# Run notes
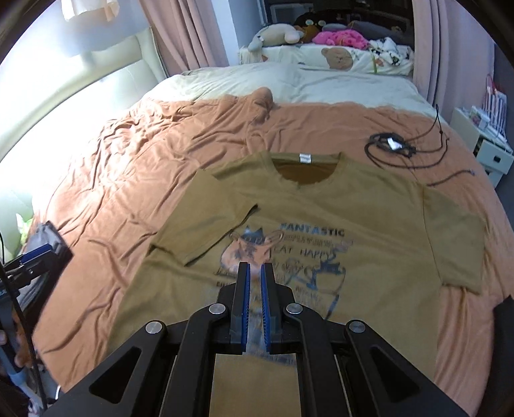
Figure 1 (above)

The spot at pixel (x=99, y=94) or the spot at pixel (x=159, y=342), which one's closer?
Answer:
the spot at pixel (x=159, y=342)
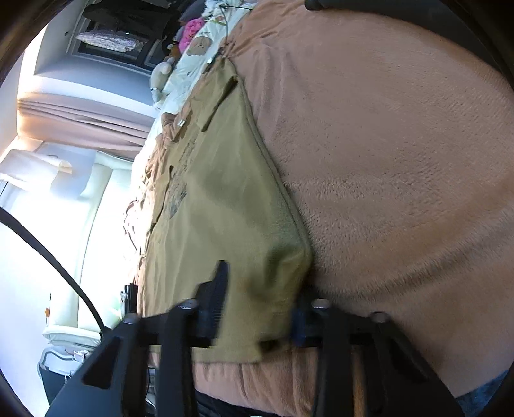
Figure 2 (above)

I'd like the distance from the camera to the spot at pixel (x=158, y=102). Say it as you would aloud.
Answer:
one hundred thirty-nine centimetres
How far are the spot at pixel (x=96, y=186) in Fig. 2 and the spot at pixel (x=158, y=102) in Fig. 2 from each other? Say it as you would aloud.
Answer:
ninety-three centimetres
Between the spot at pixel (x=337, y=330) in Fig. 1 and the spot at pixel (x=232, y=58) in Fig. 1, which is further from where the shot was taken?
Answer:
the spot at pixel (x=232, y=58) in Fig. 1
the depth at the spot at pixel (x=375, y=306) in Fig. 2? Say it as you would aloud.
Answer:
eight centimetres
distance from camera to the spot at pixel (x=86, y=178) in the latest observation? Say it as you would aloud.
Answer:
one hundred forty centimetres
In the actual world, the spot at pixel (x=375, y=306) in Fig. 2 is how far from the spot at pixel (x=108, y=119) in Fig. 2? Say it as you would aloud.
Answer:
two hundred four centimetres
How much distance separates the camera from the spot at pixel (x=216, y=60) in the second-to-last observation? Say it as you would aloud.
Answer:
one hundred twenty-six centimetres
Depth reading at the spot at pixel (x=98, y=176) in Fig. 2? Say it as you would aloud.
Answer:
one hundred fifty-one centimetres
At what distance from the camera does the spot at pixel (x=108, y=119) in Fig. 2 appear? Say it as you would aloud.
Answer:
one hundred thirty-two centimetres
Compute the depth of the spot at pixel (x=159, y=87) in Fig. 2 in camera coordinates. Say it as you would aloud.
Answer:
one hundred thirty-two centimetres
